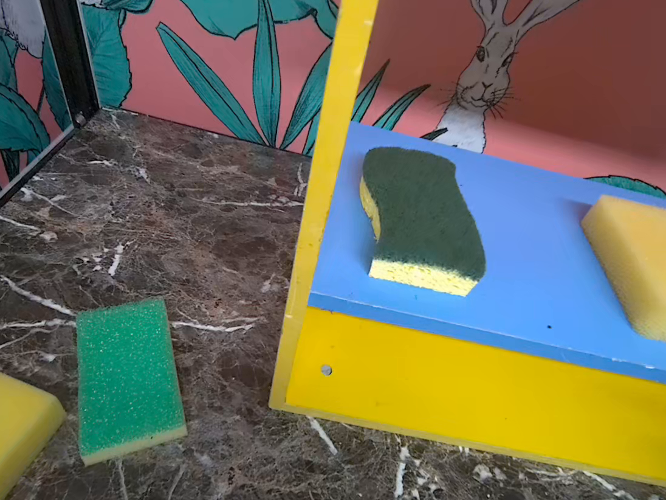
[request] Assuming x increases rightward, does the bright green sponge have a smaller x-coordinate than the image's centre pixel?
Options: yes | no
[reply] yes
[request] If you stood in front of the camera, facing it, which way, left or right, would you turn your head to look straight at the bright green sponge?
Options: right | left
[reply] right
